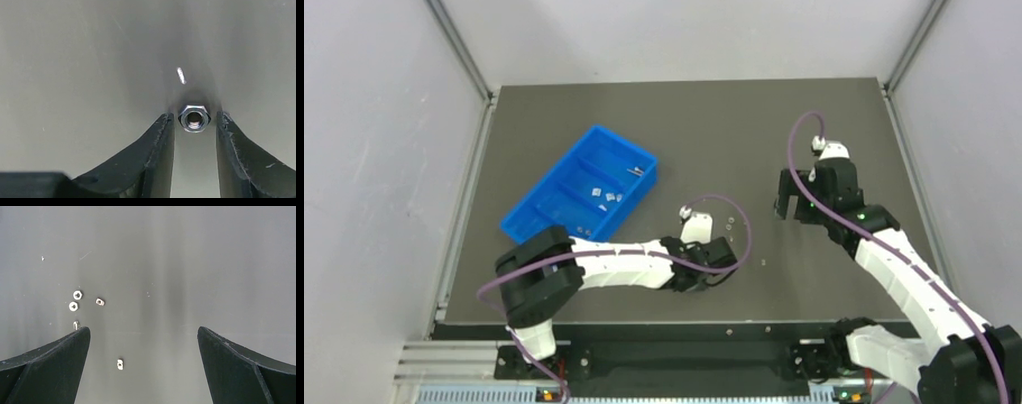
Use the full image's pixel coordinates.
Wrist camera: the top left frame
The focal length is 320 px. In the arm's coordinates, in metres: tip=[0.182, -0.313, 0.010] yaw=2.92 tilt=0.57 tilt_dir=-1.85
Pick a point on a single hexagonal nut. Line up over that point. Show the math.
Single hexagonal nut: pixel (195, 118)
Spot straight below the gripper: (193, 119)
Gap right in the image: about 0.000 m
Gap up in the image: about 0.001 m
Image right, in the arm's axes = (cos(yaw), sin(yaw)) = (cos(2.92), sin(2.92)) = (-0.976, 0.220)
Image up, in the arm's axes = (-sin(yaw), cos(yaw)) = (-0.220, -0.976)
Move = gap right * image right + gap up * image up = 0.000 * (-0.976, 0.220) + 0.001 * (-0.220, -0.976) = (0.000, -0.001) m
Goal = tip + move = (0.182, -0.313) + (0.000, -0.001) = (0.182, -0.314) m
Distance to move = sqrt(0.000^2 + (-0.001)^2) = 0.001 m
Lined up before moving (within 0.02 m)? 0.001 < 0.02, so yes
